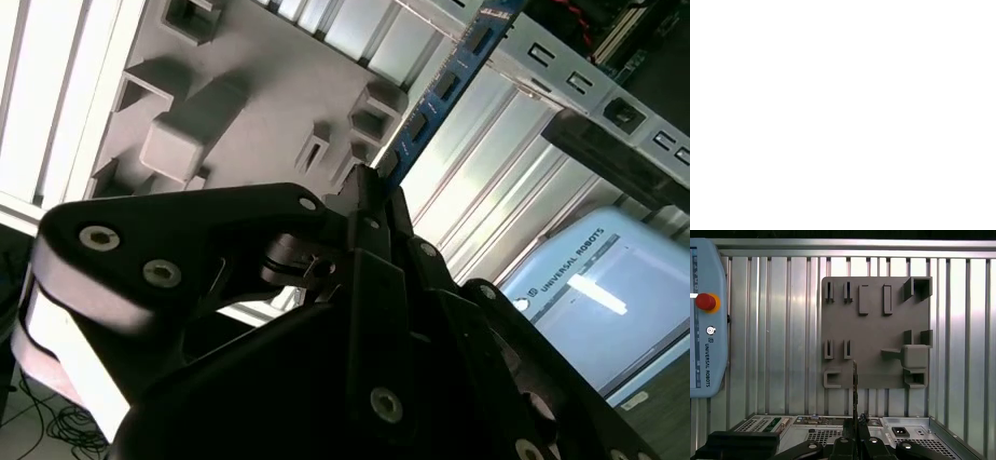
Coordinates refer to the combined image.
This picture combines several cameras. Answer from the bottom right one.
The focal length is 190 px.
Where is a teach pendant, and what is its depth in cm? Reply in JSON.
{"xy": [704, 321], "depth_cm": 34.3}
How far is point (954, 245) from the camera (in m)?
0.371
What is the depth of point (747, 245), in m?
0.375
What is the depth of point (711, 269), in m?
0.342
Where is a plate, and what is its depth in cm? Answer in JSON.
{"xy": [874, 330], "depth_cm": 36.7}
